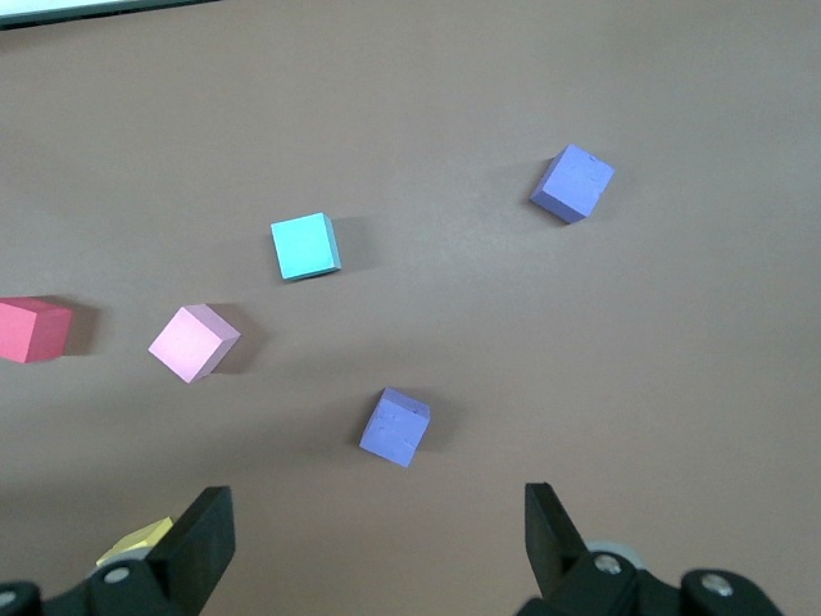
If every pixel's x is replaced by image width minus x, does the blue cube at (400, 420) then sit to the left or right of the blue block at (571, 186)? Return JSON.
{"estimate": "right"}
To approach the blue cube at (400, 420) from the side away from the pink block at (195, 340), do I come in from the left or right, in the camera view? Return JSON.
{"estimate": "right"}
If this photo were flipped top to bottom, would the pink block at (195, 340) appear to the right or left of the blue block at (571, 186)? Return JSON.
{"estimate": "left"}
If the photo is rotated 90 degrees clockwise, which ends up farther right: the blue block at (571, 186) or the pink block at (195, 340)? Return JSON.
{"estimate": "the blue block"}
